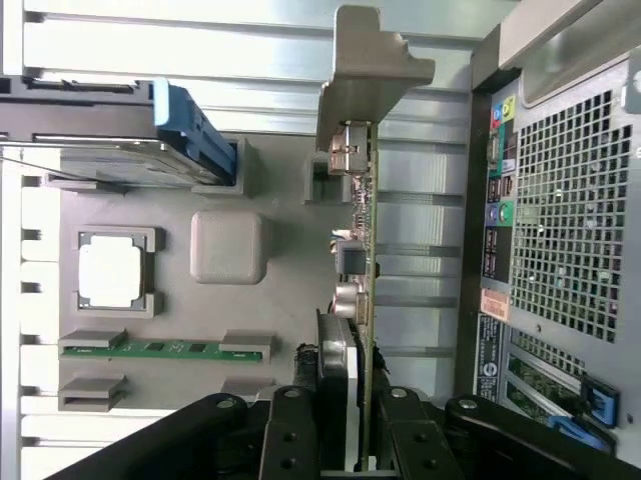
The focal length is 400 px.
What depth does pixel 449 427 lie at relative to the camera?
0.321ft

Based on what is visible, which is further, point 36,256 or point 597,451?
point 36,256

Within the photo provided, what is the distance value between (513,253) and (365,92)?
188 millimetres

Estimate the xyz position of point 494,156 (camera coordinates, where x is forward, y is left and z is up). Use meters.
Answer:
(0.269, -0.120, 0.061)

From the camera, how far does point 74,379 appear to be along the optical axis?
0.948 ft

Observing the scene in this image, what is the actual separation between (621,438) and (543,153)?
0.143 m

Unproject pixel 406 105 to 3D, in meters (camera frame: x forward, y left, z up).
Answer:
(0.297, -0.065, 0.105)

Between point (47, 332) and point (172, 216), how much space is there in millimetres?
132

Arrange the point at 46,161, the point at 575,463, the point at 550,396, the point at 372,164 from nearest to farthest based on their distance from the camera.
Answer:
the point at 575,463 → the point at 372,164 → the point at 46,161 → the point at 550,396

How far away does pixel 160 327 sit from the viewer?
292 mm

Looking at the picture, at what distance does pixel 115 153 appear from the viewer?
0.513 ft

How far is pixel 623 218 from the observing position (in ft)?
0.526

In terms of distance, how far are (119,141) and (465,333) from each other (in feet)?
0.841

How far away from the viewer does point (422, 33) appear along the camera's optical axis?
0.294 meters

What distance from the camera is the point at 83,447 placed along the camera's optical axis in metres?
0.300

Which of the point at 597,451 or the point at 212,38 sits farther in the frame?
the point at 212,38

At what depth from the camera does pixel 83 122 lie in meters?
0.139

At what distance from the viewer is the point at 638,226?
0.500ft

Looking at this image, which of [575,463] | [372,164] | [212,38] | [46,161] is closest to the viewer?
[575,463]

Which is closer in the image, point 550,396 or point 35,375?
point 550,396

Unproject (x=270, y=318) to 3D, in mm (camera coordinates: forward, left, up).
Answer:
(295, 36, -55)

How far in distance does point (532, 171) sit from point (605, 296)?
9.0 centimetres

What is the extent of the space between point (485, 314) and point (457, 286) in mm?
28
